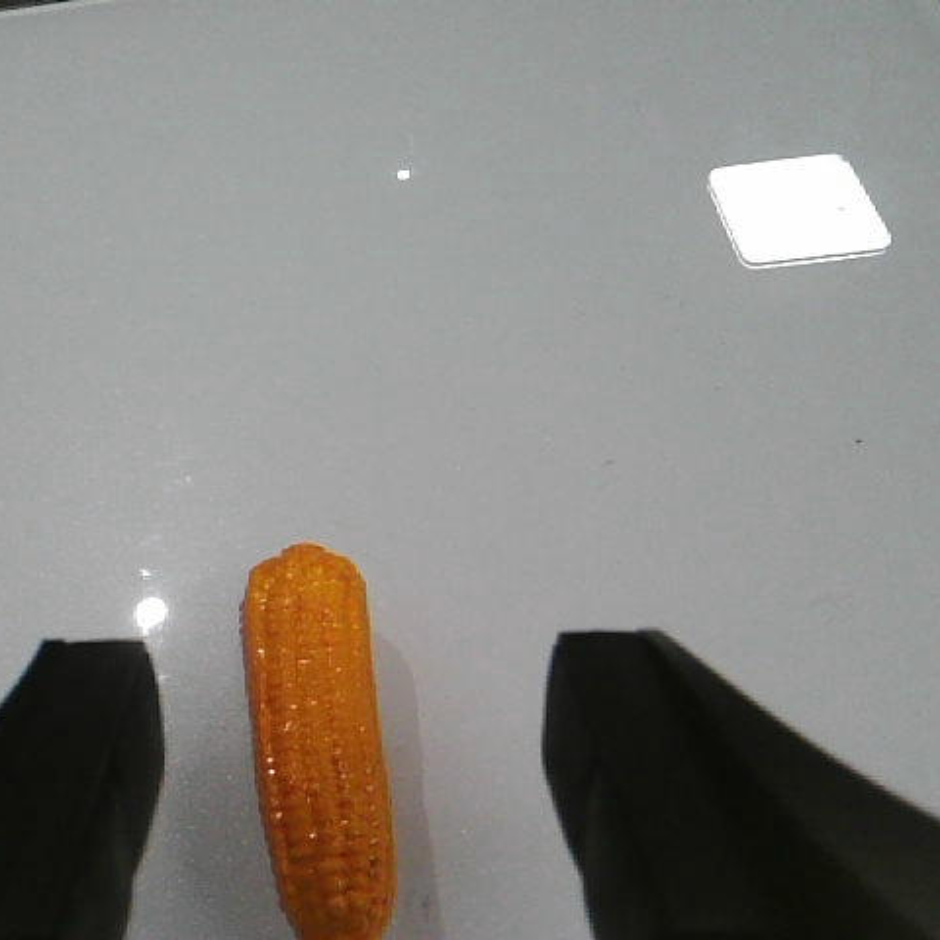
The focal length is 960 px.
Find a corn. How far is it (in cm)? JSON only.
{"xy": [324, 794], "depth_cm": 29.2}
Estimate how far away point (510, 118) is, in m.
0.553
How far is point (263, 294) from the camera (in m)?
0.487
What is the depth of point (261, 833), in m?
0.329
